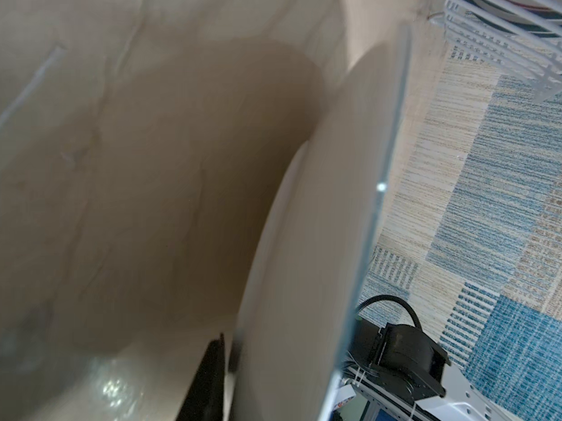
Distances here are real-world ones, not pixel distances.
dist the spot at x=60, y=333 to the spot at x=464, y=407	20.5 inches
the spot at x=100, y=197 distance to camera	2.6 inches
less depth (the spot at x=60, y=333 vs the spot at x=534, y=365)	the spot at x=60, y=333
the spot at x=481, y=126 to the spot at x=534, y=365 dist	18.4 inches
